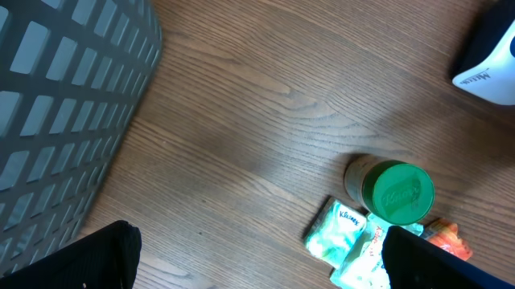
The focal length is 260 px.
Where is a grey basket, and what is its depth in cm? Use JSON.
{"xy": [81, 44], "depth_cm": 16.1}
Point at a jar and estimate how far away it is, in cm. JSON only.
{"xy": [389, 185], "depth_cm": 26.5}
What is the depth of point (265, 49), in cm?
33.6
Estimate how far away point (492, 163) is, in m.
0.352
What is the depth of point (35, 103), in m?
0.146
